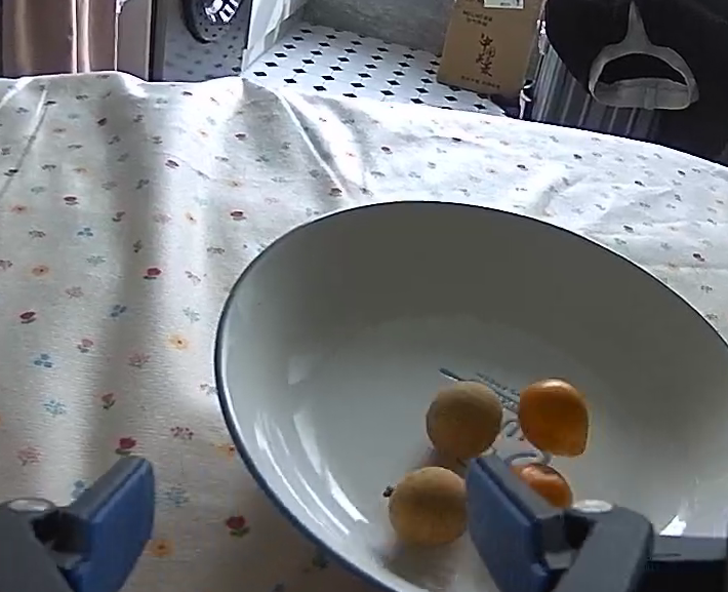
The scene depth at the white bowl at (375,303) is three hundred ten millimetres.
The scene depth at the orange kumquat at (555,416) is two hundred fifty-six millimetres.
The scene depth at point (289,5) is two thousand five hundred thirty-two millimetres.
The scene depth at point (388,591) is one hundred eighty-five millimetres.
The scene depth at point (276,499) is two hundred millimetres.
The scene depth at point (673,315) is three hundred sixteen millimetres.
Point (563,81) has a depth from the camera of one thousand two hundred sixty-four millimetres.
